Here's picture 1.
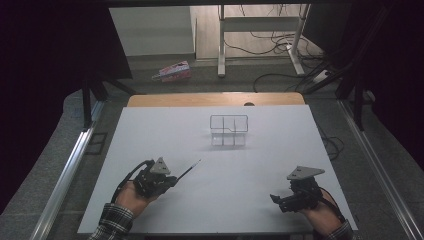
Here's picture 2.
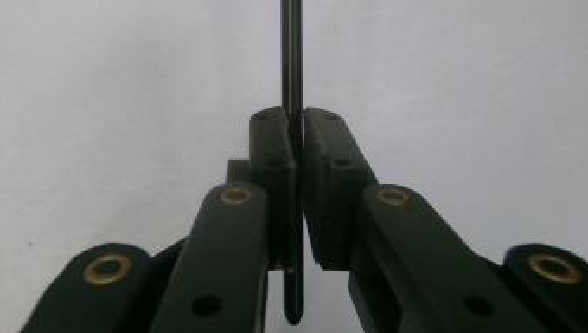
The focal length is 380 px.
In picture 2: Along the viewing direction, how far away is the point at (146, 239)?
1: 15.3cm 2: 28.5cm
1
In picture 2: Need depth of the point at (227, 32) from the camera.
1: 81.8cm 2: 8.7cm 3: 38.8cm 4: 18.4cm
4
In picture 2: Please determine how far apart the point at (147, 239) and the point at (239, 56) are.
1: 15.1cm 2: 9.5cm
2
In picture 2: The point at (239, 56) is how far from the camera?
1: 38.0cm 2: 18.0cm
2
